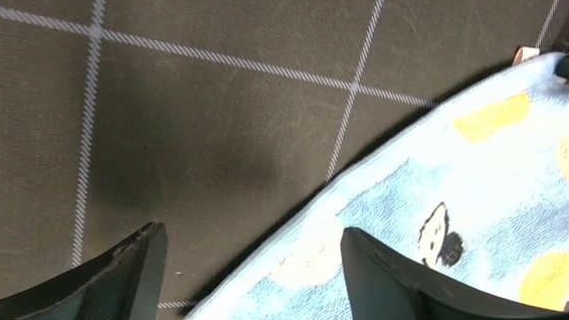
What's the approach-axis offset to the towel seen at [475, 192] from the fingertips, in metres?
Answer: 0.056 m
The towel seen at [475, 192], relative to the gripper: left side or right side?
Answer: Right
